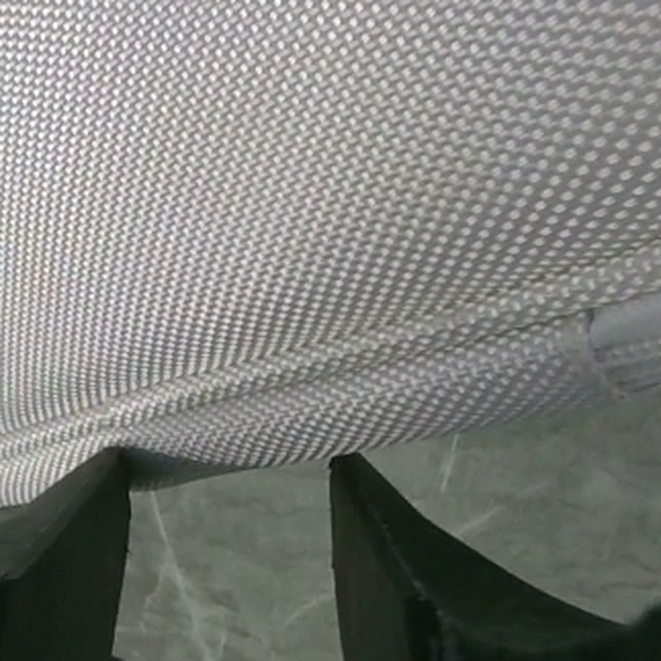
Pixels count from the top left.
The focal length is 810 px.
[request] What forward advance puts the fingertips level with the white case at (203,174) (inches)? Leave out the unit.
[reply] 0.5
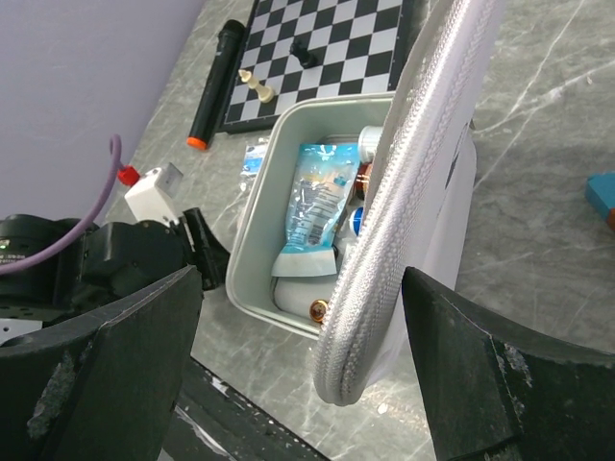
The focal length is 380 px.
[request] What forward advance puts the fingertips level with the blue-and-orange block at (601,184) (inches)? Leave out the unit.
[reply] 5.8
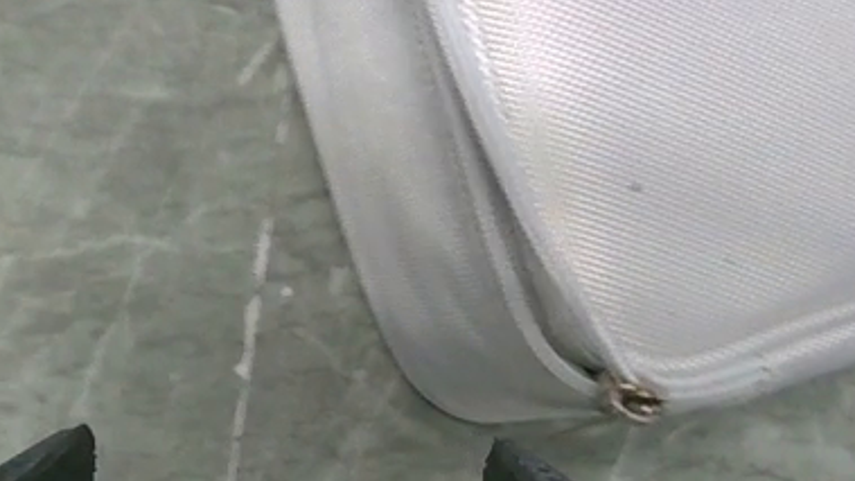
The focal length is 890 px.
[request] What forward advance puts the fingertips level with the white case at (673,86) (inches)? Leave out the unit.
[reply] 2.9
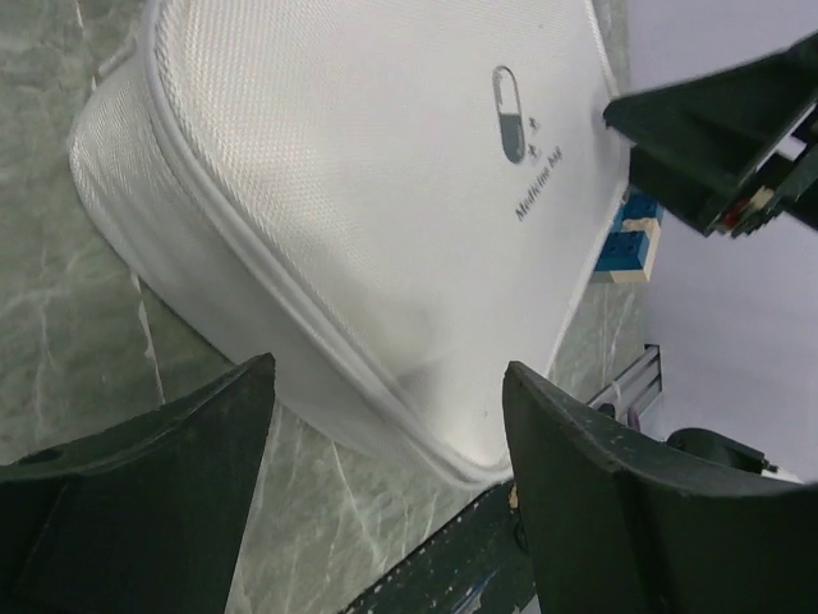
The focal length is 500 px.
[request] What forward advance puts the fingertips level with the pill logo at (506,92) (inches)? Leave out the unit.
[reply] 4.9
